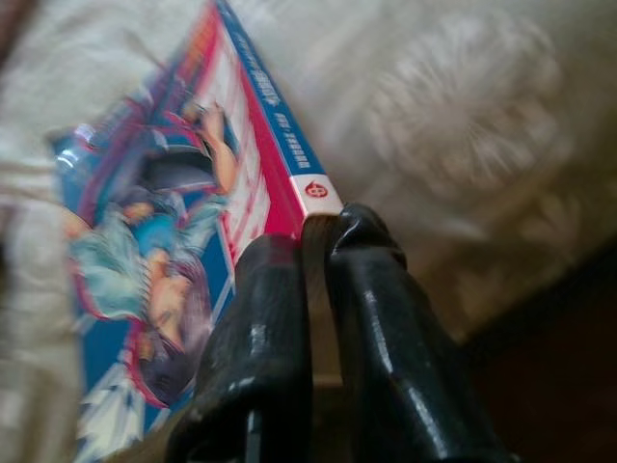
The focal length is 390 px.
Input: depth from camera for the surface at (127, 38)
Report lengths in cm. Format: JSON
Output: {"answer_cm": 30.0}
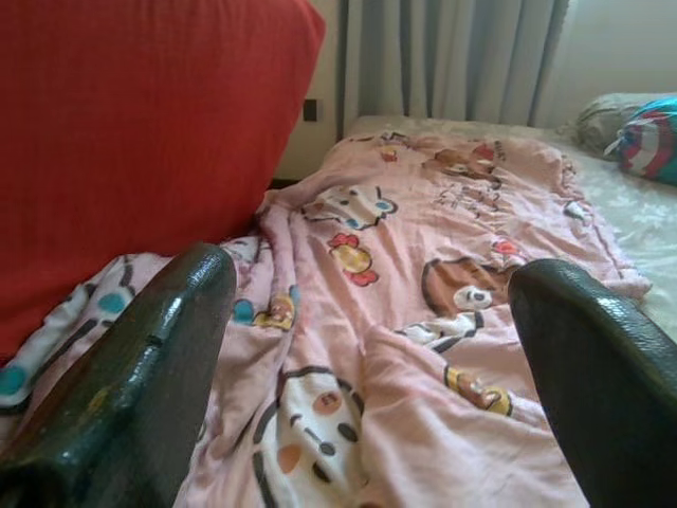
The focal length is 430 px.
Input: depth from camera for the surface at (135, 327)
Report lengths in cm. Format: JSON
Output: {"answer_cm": 6.6}
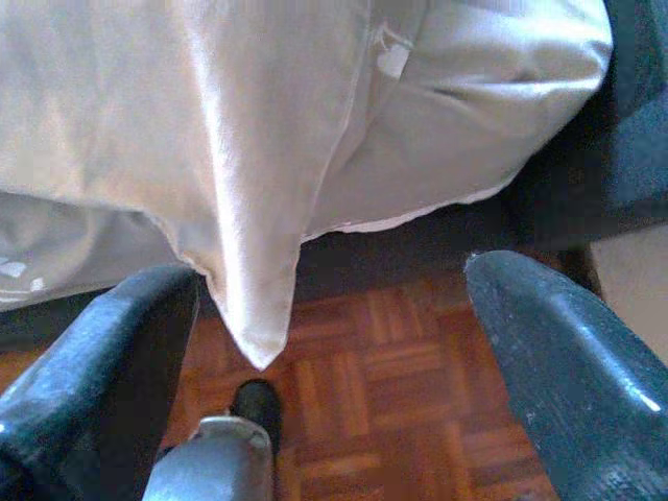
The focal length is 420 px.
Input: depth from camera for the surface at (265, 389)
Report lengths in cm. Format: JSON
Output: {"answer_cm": 66.6}
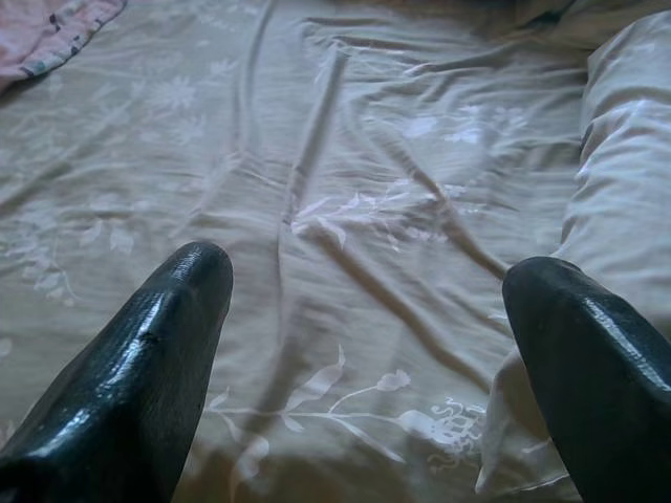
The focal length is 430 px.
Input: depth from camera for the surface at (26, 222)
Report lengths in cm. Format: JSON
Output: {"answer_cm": 48.1}
